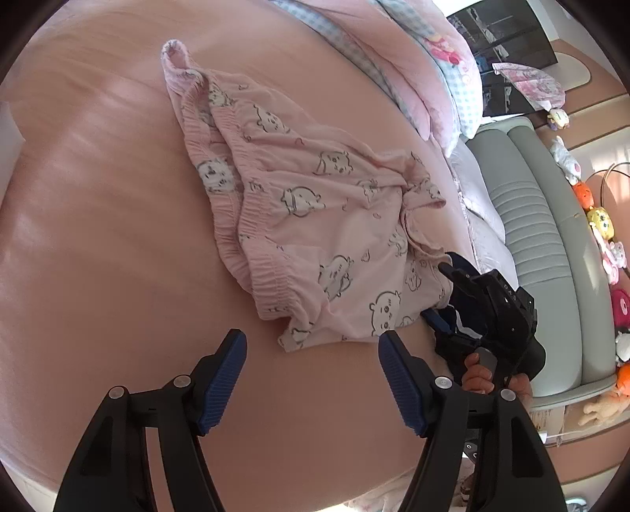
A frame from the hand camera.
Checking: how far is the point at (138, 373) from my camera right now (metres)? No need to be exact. Roughly 0.09 m.
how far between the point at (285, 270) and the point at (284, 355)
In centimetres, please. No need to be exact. Roughly 6 cm.
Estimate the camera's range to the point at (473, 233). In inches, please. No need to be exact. Roughly 24 in.
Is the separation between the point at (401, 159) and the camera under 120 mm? No.
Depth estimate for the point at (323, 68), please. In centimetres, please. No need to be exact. Roughly 34 cm.
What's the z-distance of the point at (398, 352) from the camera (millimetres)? Roughly 95 mm.
